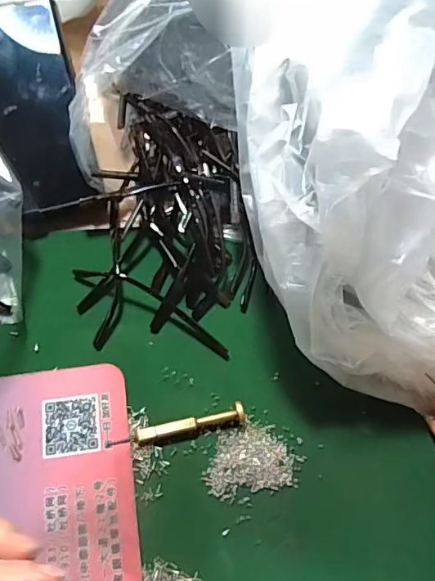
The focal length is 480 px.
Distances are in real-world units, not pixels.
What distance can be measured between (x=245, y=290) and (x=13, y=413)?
0.192 metres

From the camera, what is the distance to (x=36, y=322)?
1.168ft

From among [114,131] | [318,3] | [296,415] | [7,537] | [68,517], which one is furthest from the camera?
[114,131]

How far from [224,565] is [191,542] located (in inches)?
0.97

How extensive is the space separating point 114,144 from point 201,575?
322mm

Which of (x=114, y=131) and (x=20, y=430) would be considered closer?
(x=20, y=430)

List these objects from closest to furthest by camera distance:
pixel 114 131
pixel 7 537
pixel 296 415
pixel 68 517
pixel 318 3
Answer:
1. pixel 7 537
2. pixel 318 3
3. pixel 68 517
4. pixel 296 415
5. pixel 114 131

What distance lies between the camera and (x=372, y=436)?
1.135 ft

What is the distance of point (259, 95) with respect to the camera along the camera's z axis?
0.889 ft

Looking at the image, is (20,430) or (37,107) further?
(37,107)

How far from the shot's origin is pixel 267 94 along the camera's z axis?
0.272 m

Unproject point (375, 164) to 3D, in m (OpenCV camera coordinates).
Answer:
(0.070, -0.057, 0.222)

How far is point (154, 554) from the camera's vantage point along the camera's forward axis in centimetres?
30.5

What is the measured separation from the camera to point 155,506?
1.038ft

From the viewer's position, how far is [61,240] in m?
0.382

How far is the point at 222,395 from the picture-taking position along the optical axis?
13.75 inches

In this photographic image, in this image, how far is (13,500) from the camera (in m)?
0.306

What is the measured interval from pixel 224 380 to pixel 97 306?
11.1cm

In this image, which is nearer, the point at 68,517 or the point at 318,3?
the point at 318,3

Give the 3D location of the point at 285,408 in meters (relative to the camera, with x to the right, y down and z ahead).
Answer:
(0.048, 0.084, 0.349)

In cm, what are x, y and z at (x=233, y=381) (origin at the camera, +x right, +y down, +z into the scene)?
(1.1, 6.6, 35.4)

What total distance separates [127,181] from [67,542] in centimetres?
26.4

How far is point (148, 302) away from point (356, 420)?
17.3 cm
